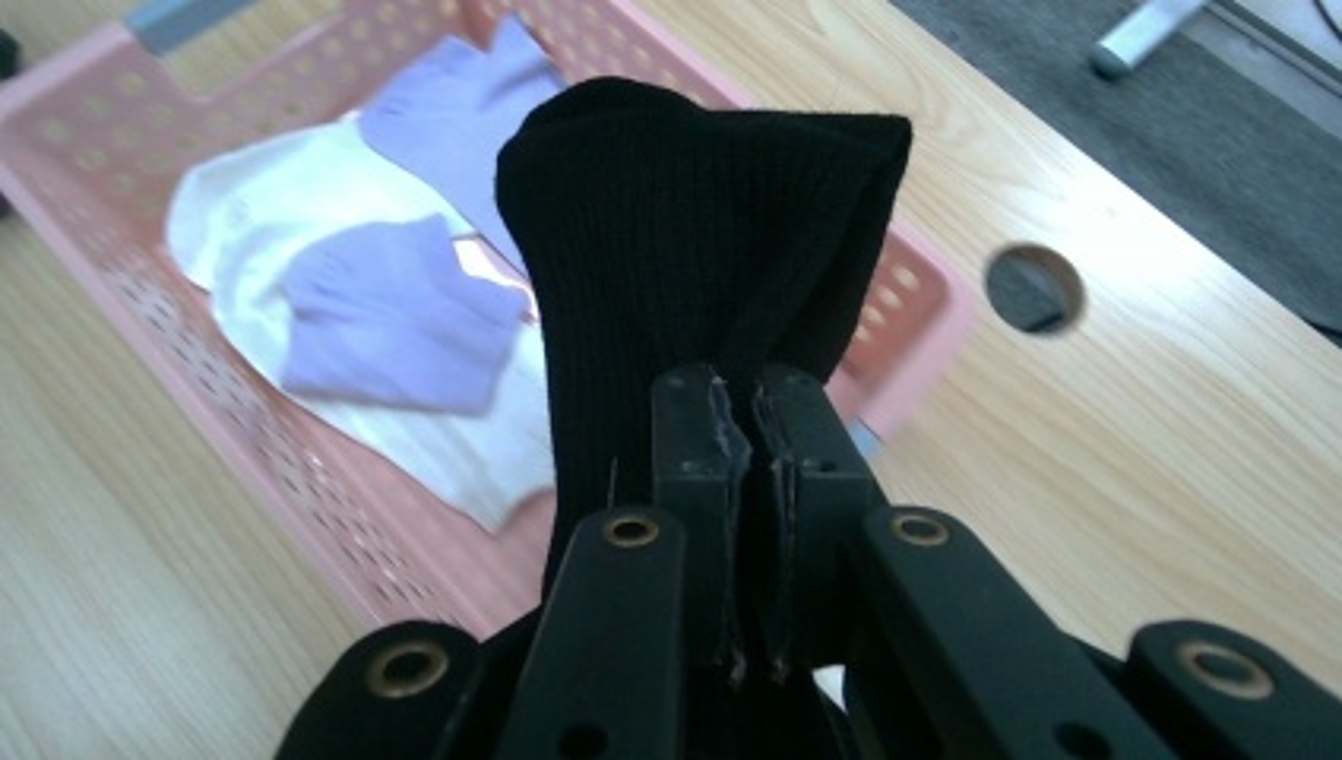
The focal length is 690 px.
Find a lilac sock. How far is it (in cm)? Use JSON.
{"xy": [403, 330], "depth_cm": 28.9}
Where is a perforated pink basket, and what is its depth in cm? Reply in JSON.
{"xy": [106, 131], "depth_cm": 26.4}
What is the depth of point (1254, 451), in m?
0.308
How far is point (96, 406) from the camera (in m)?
0.288
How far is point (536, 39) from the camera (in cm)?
32.3
